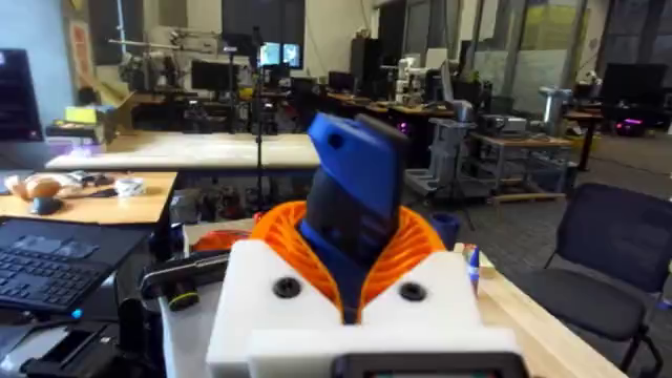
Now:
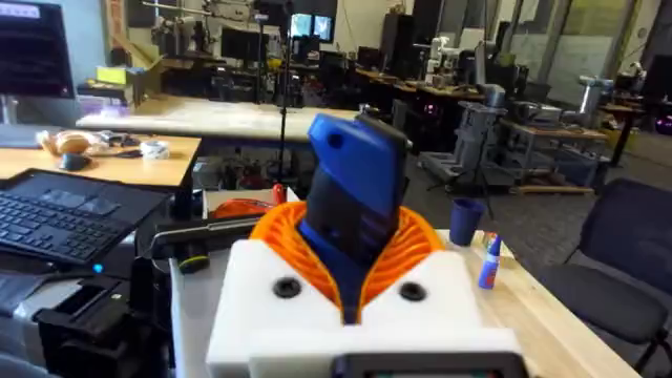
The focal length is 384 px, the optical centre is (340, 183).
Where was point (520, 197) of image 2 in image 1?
[496, 207]
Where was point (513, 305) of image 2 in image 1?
[497, 311]
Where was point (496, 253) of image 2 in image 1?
[475, 264]
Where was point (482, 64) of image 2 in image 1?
[448, 82]
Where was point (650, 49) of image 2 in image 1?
[602, 59]
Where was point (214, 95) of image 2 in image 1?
[188, 127]
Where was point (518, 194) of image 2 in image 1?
[494, 204]
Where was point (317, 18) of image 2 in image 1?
[286, 46]
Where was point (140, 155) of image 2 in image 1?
[115, 194]
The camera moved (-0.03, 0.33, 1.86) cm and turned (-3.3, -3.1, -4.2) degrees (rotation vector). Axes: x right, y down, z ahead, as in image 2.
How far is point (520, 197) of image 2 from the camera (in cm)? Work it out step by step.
Match in image 1: (496, 207)
Lens distortion: small
Corrected for the turn = (496, 207) rotated by (3.3, 3.1, 4.2) degrees = (519, 198)
Parallax in x = 519 - 520 = -1 px, too small to triangulate
Depth ≈ 405.9 cm
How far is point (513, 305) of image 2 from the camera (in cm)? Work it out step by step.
Match in image 1: (497, 311)
Lens distortion: small
Corrected for the turn = (497, 311) rotated by (3.3, 3.1, 4.2) degrees = (509, 301)
Parallax in x = 509 - 513 = -4 px, too small to triangulate
Depth ≈ 74.5 cm
